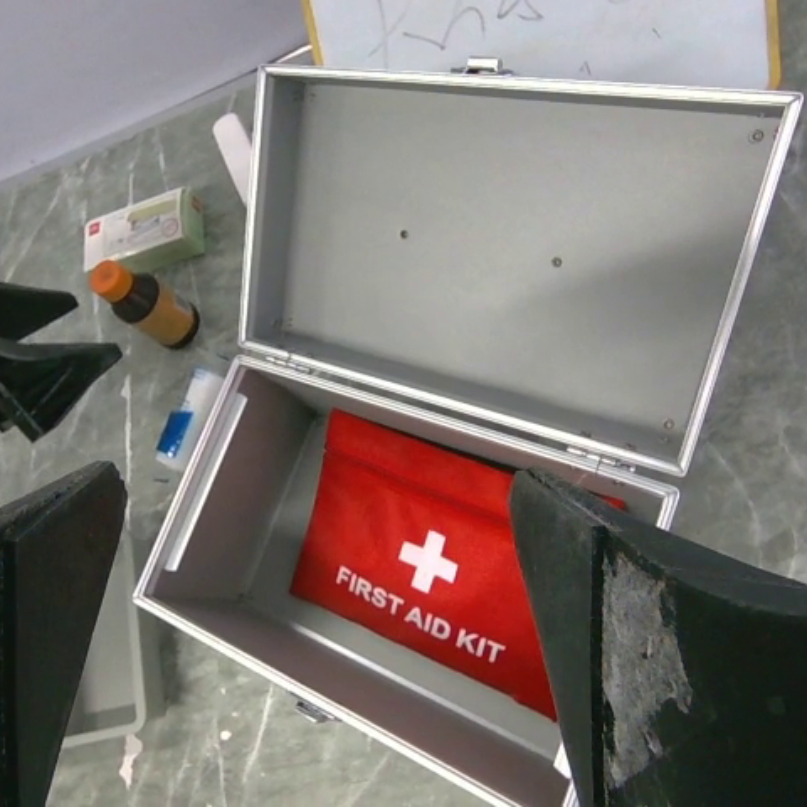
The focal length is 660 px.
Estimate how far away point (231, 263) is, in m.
0.58
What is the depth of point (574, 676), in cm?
11.3
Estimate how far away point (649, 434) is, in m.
0.32
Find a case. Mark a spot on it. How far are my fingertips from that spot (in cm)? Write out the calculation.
Where the fingertips would meet: pixel (326, 473), depth ≈ 14.9 cm
Case: pixel (498, 268), depth ≈ 34.9 cm
Ahead = object depth − fingertip depth = 34.9 − 14.9 = 20.0 cm
Right of the fingertips ≈ 8.7 cm
Down from the fingertips ≈ -8.6 cm
Distance = √(ahead² + right² + down²) = √(20.0² + 8.7² + (-8.6)²) = 23.4 cm
